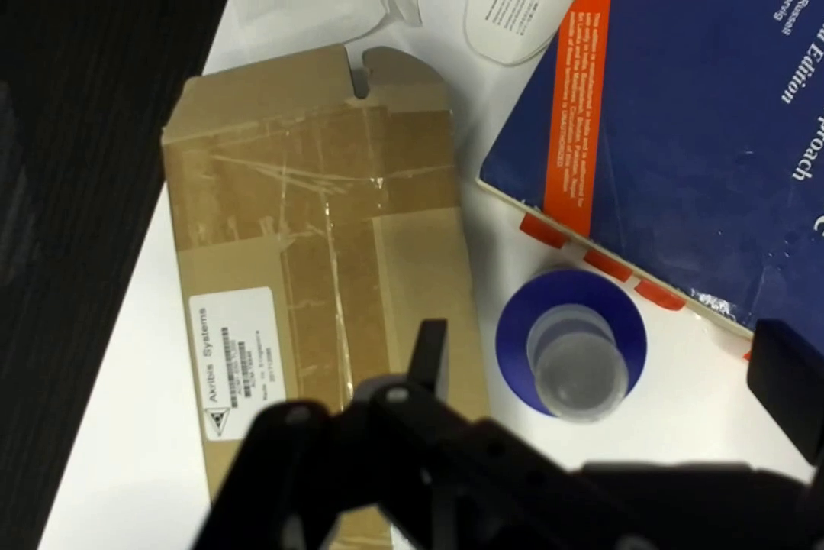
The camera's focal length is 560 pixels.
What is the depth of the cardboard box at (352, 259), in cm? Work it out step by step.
Physical size: about 15.0 cm
Opposite edges: (181, 283), (465, 244)
Size in the image = sqrt((465 - 181)^2 + (283 - 244)^2) = 287 px
Distance = focal length * physical size / size in the image = 560 * 15.0 / 287 = 29.3 cm
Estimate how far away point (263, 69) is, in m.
0.287
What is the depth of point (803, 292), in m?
0.271
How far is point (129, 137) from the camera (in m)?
1.210
